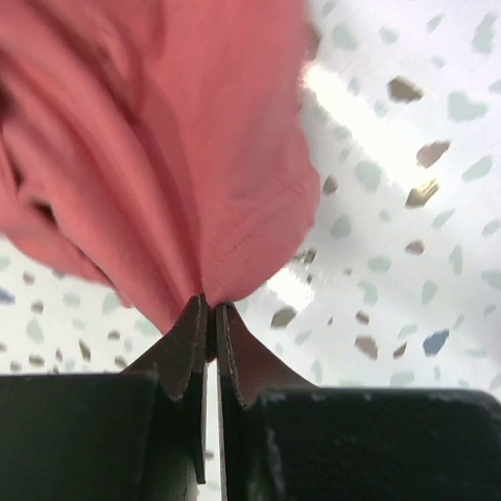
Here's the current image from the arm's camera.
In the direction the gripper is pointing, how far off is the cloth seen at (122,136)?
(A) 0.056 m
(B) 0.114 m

B

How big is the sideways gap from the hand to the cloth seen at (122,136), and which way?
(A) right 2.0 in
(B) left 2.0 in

B

